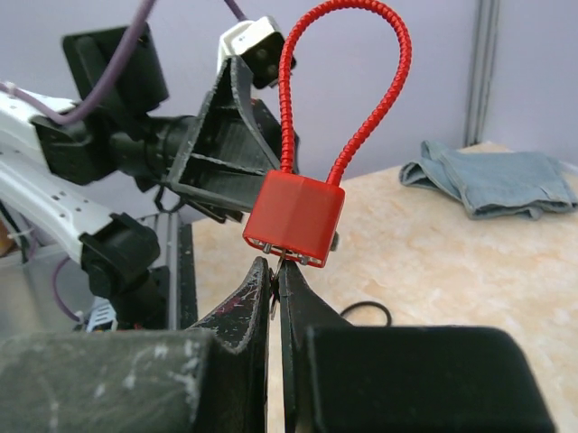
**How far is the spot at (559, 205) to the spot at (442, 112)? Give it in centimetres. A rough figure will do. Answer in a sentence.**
The 3D distance between the spot at (559, 205) and the spot at (442, 112) comes to 37 cm.

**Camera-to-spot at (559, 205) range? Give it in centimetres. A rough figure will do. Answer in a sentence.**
The spot at (559, 205) has a depth from the camera of 54 cm.

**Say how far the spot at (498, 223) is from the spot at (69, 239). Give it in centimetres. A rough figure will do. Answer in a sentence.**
The distance separating the spot at (498, 223) and the spot at (69, 239) is roughly 61 cm.

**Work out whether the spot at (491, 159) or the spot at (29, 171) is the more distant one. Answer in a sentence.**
Between the spot at (491, 159) and the spot at (29, 171), the greater distance from the camera belongs to the spot at (491, 159).

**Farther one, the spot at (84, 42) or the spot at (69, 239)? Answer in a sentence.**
Between the spot at (84, 42) and the spot at (69, 239), the one lying at greater depth is the spot at (69, 239).

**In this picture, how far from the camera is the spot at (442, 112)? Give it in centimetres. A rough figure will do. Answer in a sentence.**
The depth of the spot at (442, 112) is 83 cm.

